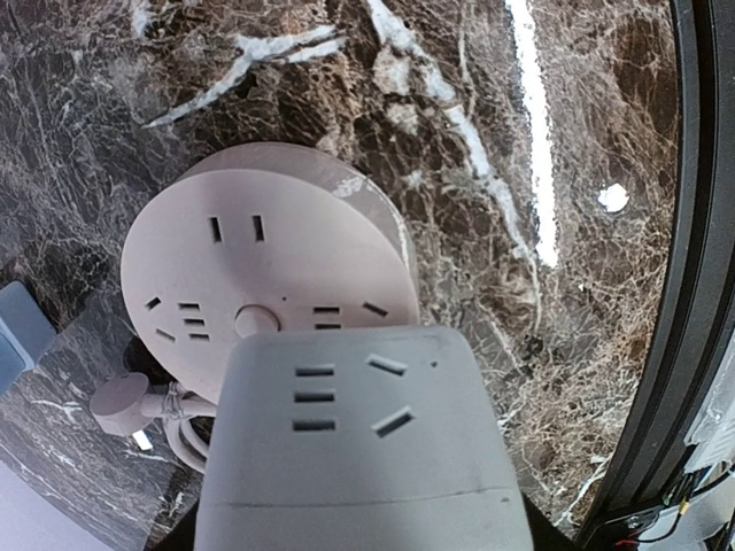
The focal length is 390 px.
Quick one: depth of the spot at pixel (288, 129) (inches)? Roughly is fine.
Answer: Approximately 5 in.
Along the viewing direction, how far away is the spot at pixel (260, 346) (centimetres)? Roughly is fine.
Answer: Approximately 8 cm.
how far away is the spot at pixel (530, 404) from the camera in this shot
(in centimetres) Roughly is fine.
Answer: About 17 cm from the camera.
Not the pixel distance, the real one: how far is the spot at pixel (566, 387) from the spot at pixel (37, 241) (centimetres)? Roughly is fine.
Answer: 26 cm
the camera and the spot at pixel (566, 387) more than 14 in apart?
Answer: No.
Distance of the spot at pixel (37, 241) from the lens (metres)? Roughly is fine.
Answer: Close to 0.15 m.
